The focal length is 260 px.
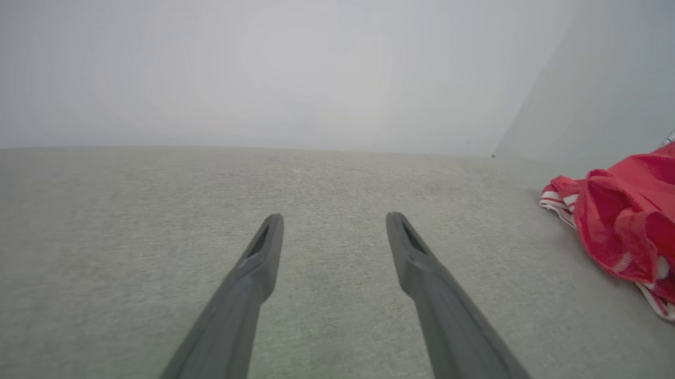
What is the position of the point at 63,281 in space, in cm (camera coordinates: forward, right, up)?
(14.4, -15.8, -6.0)

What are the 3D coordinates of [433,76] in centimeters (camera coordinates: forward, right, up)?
(51.3, 20.3, 20.8)

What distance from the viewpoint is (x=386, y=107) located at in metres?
0.52

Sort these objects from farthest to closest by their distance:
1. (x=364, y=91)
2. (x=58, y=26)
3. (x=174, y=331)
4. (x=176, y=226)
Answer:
1. (x=364, y=91)
2. (x=58, y=26)
3. (x=176, y=226)
4. (x=174, y=331)

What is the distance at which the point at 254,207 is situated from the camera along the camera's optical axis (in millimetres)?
210

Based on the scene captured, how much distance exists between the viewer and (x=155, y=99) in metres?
0.39

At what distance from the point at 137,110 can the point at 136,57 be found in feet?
0.26

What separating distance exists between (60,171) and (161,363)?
207 mm

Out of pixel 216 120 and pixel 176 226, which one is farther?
pixel 216 120

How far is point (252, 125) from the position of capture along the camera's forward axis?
0.45m

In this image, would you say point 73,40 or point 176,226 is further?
point 73,40

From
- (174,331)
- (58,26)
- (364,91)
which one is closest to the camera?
(174,331)

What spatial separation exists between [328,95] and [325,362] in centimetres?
41.7

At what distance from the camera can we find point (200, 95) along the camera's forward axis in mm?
402

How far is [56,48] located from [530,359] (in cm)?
57.6

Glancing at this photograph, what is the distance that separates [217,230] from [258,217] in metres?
0.03

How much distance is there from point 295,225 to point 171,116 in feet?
1.10

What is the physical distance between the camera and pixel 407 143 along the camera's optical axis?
59.1cm

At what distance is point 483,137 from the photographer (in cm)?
66.9

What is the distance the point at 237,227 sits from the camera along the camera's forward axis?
19.2 centimetres

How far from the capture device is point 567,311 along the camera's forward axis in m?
0.17

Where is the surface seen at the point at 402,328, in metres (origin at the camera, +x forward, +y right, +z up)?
(0.149, 0.041, -0.088)

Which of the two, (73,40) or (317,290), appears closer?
(317,290)
